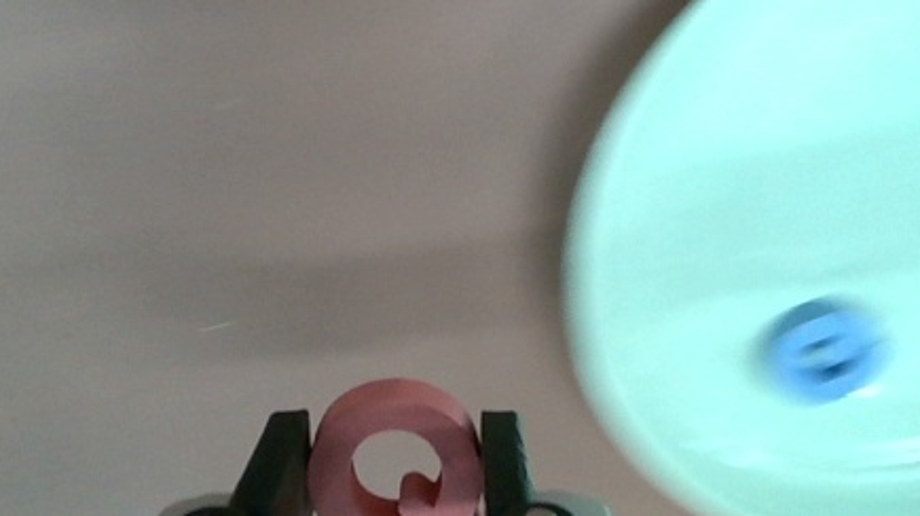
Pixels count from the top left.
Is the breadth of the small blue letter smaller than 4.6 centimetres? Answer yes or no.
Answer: yes
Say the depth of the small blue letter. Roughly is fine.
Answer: 23 centimetres
